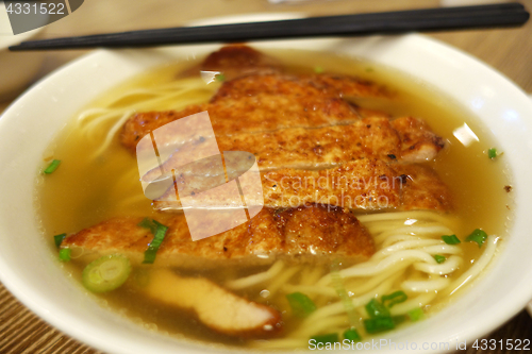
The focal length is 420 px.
How big is the fried pork chop at pixel 286,161 along its longest side?
(a) 0.074 m
(b) 0.150 m
b

Tell me how long the noodle soup is, end to end.
(a) 0.169 m
(b) 0.076 m
(c) 0.113 m
a

The noodle soup is how far from the camera?
(a) 0.212 m
(b) 0.143 m
(c) 0.096 m
b

What distance is the chopped green onion at pixel 106,273 from the camera at?
(a) 0.232 m
(b) 0.386 m
(c) 0.140 m
c

What's the camera's distance to the fried pork chop at pixel 286,161?
(a) 0.339 m
(b) 0.161 m
b

